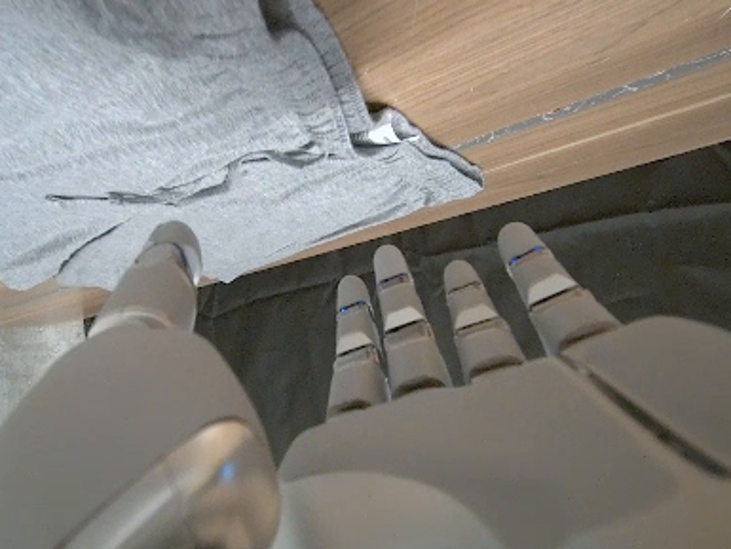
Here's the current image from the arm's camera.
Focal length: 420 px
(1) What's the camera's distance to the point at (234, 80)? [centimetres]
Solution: I'd estimate 21.0 cm.
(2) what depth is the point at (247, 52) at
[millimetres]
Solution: Maybe 193 mm.
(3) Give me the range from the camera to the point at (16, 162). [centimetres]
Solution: Its depth is about 23.3 cm.
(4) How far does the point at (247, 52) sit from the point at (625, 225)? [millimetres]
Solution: It's about 559 mm.
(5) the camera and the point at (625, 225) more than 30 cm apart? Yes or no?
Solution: Yes
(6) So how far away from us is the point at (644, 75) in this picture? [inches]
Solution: Depth: 13.9 in.
